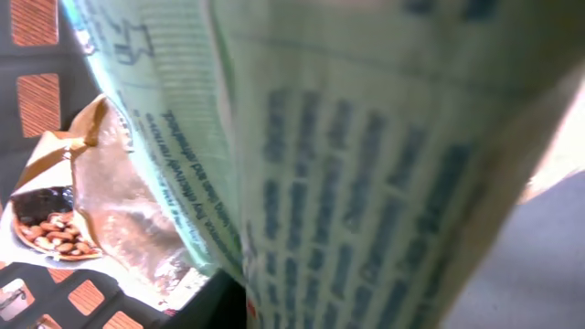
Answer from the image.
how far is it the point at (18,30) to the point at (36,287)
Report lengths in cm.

12.8

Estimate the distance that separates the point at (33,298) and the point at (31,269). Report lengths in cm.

1.8

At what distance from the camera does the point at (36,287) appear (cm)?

15.0

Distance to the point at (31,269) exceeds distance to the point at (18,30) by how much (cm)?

5.3

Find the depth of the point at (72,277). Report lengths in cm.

16.4

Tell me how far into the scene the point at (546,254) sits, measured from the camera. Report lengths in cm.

10.5

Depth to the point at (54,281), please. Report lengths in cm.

15.7

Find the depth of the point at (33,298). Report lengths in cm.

15.0

